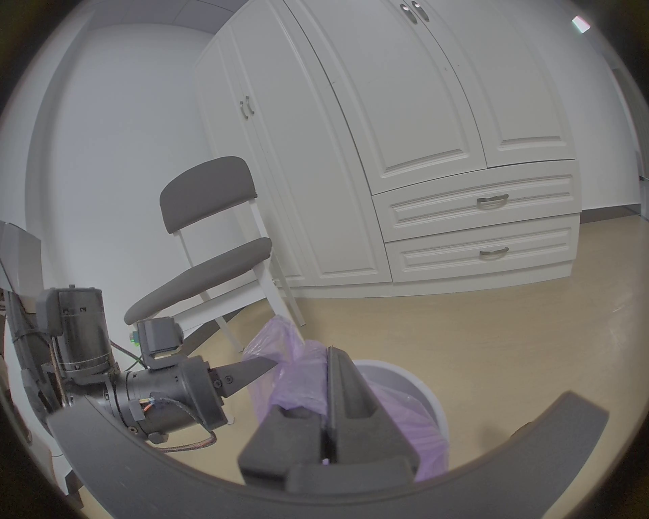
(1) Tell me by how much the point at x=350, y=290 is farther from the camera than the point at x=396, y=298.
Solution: 11.6 cm.
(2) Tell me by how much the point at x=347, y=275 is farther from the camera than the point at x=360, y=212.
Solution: 16.1 cm.
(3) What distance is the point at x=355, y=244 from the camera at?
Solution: 71.3 cm.
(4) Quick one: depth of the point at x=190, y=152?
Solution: 77.0 cm.
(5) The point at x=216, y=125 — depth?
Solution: 74.5 cm.
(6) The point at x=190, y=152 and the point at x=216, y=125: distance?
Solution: 22.0 cm.
